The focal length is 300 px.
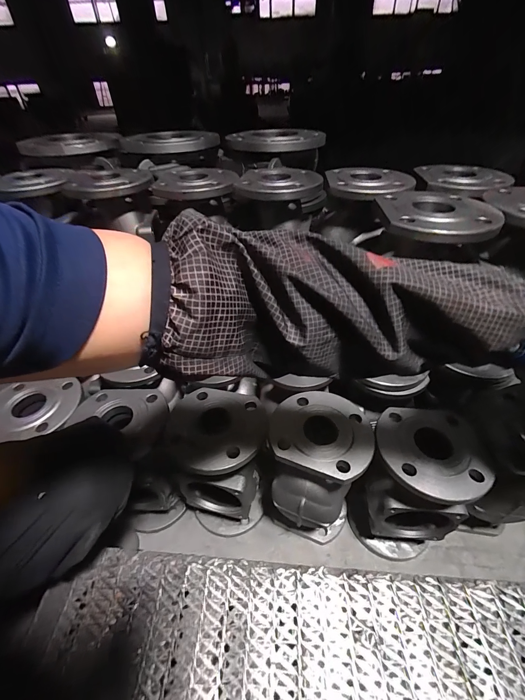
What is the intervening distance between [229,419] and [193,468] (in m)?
0.092

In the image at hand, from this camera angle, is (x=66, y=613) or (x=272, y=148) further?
(x=272, y=148)

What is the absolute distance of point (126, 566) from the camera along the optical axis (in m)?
0.404

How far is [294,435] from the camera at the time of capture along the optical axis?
0.465m

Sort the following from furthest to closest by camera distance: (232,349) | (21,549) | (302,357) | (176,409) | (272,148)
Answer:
(272,148)
(176,409)
(21,549)
(302,357)
(232,349)

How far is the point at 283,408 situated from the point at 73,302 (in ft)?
1.329

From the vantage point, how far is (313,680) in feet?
1.091

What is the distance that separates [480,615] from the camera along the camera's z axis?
0.364 m

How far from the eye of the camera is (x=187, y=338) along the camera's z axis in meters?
0.159

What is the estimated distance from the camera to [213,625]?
0.364 metres

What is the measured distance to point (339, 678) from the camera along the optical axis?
33.3 centimetres

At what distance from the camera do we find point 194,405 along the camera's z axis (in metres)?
0.515

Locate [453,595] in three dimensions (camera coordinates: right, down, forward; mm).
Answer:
(237, 305, 379)

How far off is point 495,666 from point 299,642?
0.704ft

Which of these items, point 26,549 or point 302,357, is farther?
point 26,549

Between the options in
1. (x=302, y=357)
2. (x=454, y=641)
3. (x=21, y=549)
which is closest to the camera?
(x=302, y=357)

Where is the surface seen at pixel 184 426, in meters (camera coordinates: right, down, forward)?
(-0.122, 0.120, 0.477)

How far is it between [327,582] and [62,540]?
31.6cm

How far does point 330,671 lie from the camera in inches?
13.28

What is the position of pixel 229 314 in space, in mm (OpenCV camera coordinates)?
(-19, -20, 173)

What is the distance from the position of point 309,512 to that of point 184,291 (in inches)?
18.13

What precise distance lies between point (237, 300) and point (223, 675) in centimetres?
41.8
